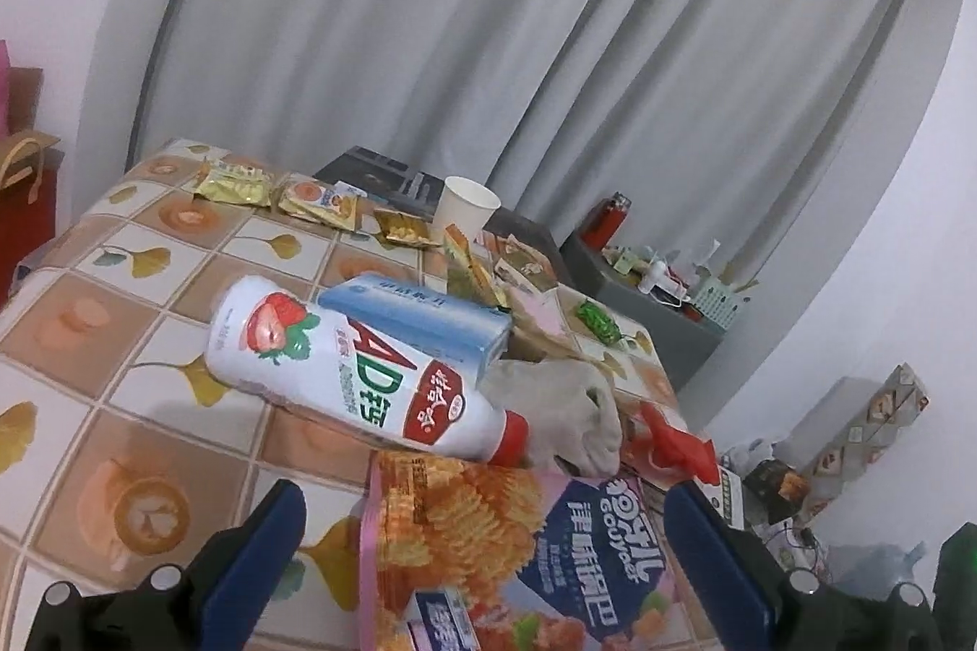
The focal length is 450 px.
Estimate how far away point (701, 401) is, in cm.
146.8
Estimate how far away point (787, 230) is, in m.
1.257
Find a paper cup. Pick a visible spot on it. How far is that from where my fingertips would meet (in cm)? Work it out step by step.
Where the fingertips would meet: at (479, 481), depth ≈ 13.1 cm
Paper cup: at (469, 203), depth ≈ 47.9 cm
Forward = object depth - fingertip depth = 47.9 - 13.1 = 34.8 cm
Right of the fingertips ≈ -1.2 cm
Down from the fingertips ≈ -21.7 cm
Distance = √(forward² + right² + down²) = √(34.8² + (-1.2)² + (-21.7)²) = 41.0 cm
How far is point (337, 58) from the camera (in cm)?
86.7
